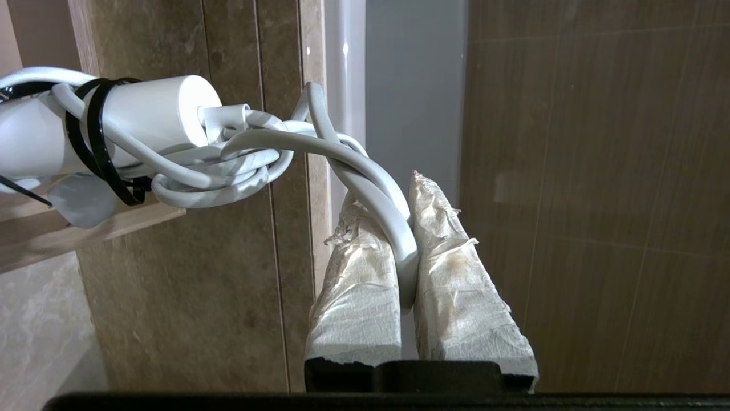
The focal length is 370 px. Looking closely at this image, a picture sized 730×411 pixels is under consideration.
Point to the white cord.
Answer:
(365,170)

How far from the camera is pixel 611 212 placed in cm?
107.6

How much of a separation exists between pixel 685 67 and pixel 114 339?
58.99 inches

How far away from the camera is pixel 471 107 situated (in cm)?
118.1

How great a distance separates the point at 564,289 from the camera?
1190 millimetres

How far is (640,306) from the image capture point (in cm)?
110.5

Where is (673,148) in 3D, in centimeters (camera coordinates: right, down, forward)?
(81.3, -15.7, 97.3)

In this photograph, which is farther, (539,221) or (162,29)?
(539,221)

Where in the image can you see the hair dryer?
(113, 123)

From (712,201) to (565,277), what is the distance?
0.423 metres

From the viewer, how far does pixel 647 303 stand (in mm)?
1095

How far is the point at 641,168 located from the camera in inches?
39.95

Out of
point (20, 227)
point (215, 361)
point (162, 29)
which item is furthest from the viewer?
point (215, 361)

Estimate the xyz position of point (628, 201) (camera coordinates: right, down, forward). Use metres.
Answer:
(0.744, -0.019, 1.048)

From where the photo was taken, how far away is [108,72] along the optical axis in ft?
1.892

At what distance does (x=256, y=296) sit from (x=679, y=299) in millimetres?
1182

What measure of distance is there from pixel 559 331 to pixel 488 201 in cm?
50.0

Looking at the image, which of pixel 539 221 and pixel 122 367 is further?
pixel 539 221

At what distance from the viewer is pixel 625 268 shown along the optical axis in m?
1.096
